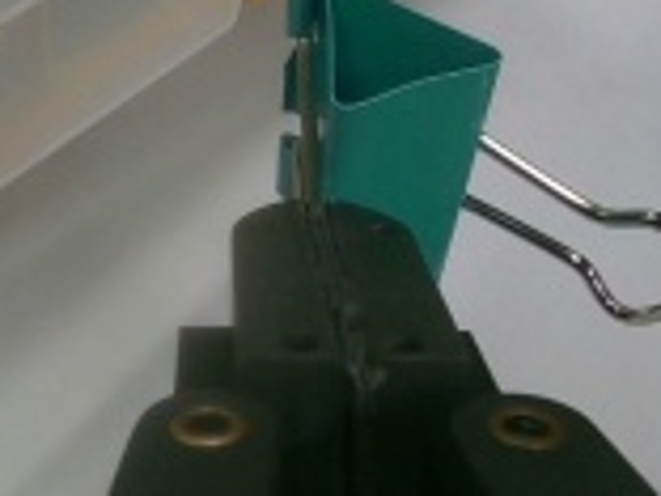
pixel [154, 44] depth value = 19.8 cm
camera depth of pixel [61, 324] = 29.9 cm
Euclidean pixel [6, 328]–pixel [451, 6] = 25.6 cm
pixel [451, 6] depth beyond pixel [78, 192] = 10.8 cm
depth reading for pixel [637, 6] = 47.0 cm
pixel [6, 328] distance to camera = 29.3 cm
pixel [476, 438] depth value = 7.2 cm
